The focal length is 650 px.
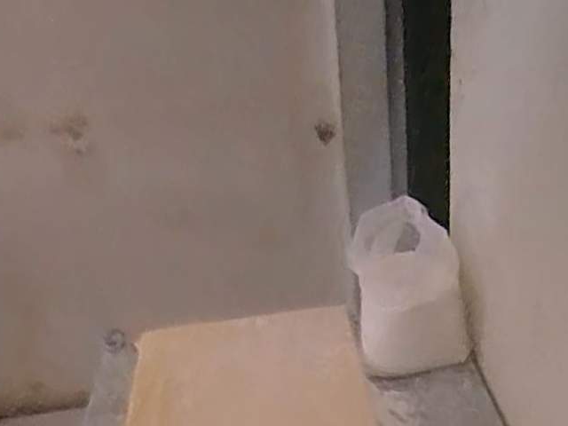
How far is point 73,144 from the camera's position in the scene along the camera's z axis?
54.84 inches

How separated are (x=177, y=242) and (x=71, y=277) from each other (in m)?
0.329

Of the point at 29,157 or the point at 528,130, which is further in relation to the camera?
the point at 29,157

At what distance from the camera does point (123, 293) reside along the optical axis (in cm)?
172.5

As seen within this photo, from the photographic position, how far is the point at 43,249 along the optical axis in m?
1.648

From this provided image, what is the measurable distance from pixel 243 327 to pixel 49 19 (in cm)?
83.2

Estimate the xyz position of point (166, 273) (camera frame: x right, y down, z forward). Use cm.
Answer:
(-30.1, 15.6, 166.1)

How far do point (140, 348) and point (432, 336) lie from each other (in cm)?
30.4

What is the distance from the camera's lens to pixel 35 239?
1610 mm

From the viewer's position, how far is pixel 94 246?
64.46 inches

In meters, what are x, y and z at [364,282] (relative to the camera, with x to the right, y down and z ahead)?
(0.076, 0.066, 0.620)

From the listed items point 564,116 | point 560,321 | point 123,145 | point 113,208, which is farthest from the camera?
point 113,208

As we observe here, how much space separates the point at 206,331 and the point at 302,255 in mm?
824

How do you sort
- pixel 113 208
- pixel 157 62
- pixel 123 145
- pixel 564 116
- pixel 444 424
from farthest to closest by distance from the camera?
pixel 113 208, pixel 123 145, pixel 157 62, pixel 444 424, pixel 564 116

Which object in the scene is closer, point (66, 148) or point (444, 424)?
point (444, 424)

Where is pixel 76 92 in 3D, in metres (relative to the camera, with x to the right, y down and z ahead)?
(-0.422, -0.245, 1.312)

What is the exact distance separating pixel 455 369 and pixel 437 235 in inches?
5.24

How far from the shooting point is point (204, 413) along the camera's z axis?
60.6 cm

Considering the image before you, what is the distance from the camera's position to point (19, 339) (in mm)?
1785

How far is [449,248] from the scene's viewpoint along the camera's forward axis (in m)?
0.628

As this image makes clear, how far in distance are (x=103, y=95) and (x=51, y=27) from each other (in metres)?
0.159

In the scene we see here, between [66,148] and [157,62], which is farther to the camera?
[66,148]

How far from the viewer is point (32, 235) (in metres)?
1.594
